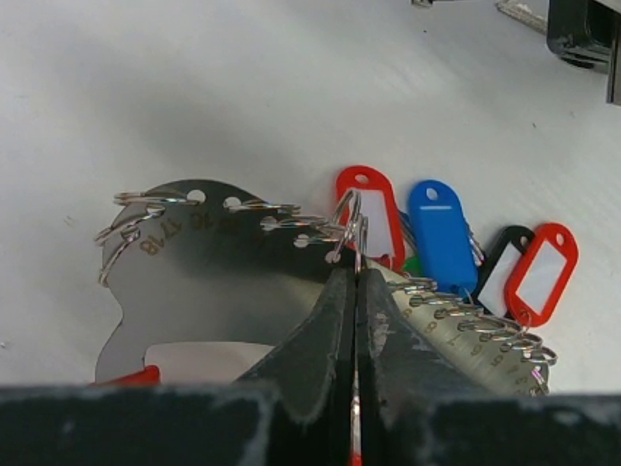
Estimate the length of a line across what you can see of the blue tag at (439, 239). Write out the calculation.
Physical size ≈ 2.2 cm
Edge pixels: (416, 245), (469, 232)
Size in pixels = sqrt((469 - 416)^2 + (245 - 232)^2) = 55 px
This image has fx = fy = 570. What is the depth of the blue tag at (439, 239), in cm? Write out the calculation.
Distance = focal length * physical size / size in pixels = 570 * 2.2 / 55 = 22.8 cm
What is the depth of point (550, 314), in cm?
22.4
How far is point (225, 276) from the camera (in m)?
0.146
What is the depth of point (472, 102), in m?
0.240
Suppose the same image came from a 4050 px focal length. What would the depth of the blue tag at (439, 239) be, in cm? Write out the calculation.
Distance = focal length * physical size / size in pixels = 4050 * 2.2 / 55 = 162.0 cm
